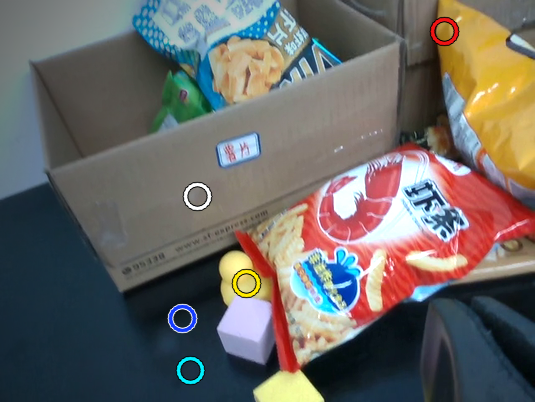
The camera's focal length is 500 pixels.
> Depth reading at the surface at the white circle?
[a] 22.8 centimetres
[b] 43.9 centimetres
[b]
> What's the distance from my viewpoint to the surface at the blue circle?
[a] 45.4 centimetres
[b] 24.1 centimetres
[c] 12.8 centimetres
[a]
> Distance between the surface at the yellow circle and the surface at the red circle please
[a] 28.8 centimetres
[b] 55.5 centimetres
[a]
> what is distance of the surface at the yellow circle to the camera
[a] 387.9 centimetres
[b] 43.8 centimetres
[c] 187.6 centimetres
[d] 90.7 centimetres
[b]
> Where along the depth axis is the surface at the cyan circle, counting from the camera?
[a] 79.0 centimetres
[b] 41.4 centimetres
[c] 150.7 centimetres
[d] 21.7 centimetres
[b]
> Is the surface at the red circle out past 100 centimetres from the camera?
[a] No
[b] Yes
[a]
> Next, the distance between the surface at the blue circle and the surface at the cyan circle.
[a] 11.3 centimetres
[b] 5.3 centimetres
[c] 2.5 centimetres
[b]
